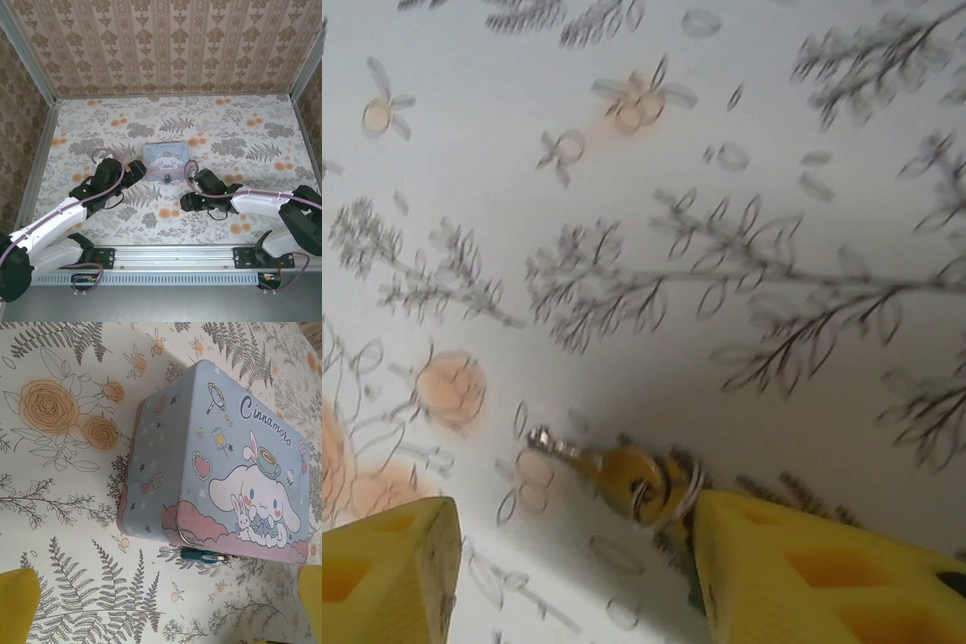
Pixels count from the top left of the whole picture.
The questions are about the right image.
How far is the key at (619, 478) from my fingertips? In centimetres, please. Close to 1.2 cm.
